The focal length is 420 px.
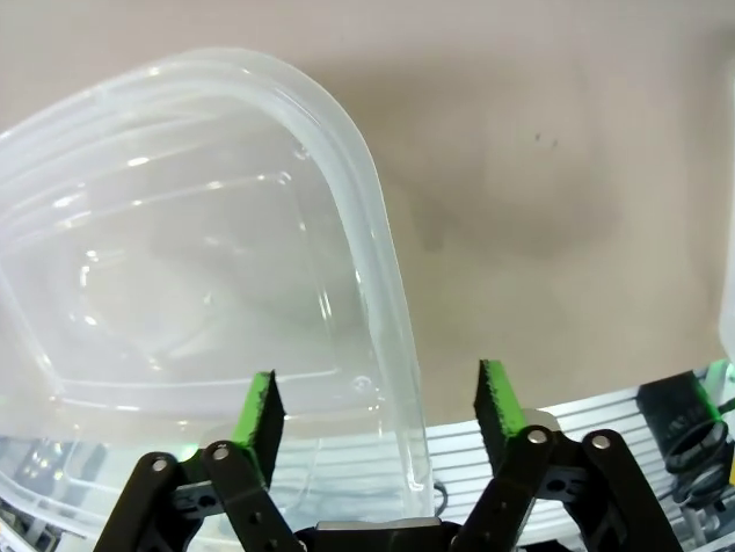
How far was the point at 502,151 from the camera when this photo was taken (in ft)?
0.54

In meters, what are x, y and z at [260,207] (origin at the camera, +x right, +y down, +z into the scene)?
(-0.048, -0.031, 0.183)

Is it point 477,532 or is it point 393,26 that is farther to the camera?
point 393,26

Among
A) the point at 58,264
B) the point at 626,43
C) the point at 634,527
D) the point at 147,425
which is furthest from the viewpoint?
the point at 147,425

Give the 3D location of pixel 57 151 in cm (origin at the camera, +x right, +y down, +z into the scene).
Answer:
(-16.5, -6.7, 17.4)

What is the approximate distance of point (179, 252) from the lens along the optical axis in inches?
7.75

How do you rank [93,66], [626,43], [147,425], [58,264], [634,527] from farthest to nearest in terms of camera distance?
[147,425], [58,264], [93,66], [626,43], [634,527]

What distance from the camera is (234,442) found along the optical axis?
99mm

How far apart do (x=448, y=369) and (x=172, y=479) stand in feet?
0.52

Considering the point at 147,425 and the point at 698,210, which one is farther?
the point at 147,425

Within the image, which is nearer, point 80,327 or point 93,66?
point 93,66

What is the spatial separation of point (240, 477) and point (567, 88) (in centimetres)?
17.6

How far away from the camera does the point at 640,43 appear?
0.13m

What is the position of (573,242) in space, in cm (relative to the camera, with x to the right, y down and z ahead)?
(9.5, -1.6, 17.9)

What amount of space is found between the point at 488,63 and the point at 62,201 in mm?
224

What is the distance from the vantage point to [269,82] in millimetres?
157

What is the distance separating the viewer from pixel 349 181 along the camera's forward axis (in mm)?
174

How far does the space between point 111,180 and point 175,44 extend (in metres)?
0.07

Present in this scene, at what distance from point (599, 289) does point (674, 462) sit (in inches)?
12.60

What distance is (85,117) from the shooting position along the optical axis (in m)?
0.17

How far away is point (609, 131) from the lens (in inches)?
6.02

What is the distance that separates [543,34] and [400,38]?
5.7cm

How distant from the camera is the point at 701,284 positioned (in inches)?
7.13
